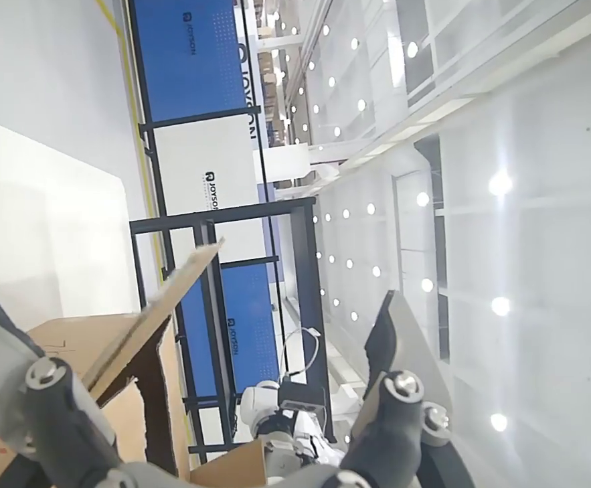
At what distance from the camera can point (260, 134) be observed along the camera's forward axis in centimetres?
313.3

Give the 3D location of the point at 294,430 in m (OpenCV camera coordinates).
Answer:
(0.002, 0.312, 0.517)

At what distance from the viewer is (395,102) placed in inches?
202.35

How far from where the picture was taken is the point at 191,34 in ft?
9.859

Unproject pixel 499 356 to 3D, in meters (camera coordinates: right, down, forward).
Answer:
(2.830, 1.566, 4.794)

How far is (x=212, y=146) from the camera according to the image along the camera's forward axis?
10.007 ft

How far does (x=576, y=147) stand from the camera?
4.076 metres

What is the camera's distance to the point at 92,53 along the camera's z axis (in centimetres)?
211.3

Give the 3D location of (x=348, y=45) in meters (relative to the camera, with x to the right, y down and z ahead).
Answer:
(0.799, -3.063, 5.467)

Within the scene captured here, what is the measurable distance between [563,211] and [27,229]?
5.127 meters

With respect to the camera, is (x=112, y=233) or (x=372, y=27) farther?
(x=372, y=27)

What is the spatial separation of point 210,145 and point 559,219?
159.87 inches

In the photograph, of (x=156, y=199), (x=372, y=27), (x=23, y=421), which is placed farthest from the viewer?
(x=372, y=27)

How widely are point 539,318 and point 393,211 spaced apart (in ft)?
8.242

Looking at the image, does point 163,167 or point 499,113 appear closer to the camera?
point 163,167

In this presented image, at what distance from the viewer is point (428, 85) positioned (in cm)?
488.9

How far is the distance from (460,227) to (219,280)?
4676 millimetres

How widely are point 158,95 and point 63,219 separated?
304.6 cm

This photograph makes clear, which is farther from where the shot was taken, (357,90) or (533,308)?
(357,90)

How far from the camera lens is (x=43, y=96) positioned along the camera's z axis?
1444 millimetres

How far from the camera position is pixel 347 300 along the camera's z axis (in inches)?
261.11

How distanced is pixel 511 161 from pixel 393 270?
7.519 ft

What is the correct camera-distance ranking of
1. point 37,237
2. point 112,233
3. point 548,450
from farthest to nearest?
1. point 548,450
2. point 112,233
3. point 37,237
